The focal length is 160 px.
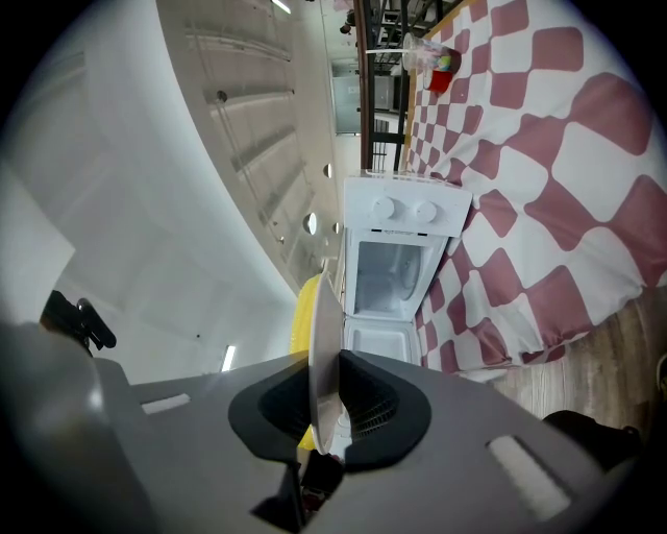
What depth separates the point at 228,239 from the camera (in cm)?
169.4

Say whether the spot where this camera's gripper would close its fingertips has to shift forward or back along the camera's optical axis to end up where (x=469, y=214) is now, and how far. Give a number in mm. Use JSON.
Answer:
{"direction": "forward", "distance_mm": 145}

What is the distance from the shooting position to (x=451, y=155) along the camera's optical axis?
0.937 feet

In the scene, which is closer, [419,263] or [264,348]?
[419,263]

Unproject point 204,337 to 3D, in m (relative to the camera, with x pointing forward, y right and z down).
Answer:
(2.227, -2.302, 1.191)

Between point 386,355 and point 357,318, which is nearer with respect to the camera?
point 386,355

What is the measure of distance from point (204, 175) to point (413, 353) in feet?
6.036

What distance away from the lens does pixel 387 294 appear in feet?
2.027

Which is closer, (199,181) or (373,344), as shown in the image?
(373,344)

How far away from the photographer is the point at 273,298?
3047 mm

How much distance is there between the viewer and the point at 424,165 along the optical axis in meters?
0.466

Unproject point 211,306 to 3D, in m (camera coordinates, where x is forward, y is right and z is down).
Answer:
(2.428, -2.247, 0.647)

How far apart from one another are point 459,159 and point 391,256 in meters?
0.446

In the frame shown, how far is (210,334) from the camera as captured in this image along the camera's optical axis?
2.333 m

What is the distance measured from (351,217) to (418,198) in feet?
0.416

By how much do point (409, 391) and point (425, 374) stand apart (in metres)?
0.017

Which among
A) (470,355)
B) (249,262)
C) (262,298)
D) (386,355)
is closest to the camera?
(470,355)

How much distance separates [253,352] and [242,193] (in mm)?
2671

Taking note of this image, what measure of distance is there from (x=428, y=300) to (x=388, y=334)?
171mm

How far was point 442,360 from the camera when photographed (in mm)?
304

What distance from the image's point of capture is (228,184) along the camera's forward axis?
3.717ft

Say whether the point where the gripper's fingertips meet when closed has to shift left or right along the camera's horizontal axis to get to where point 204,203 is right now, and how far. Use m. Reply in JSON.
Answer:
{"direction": "left", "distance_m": 1.289}

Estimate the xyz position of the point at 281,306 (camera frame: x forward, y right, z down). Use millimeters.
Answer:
(3173, -1083, 742)

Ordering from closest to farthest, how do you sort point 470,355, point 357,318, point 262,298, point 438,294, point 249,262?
point 470,355
point 438,294
point 357,318
point 249,262
point 262,298

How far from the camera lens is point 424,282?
39.9cm

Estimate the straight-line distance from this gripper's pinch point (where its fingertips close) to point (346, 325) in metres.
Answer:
0.423

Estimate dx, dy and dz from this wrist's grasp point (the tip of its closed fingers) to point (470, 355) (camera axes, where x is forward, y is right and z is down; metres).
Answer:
(0.108, 0.260, 0.102)
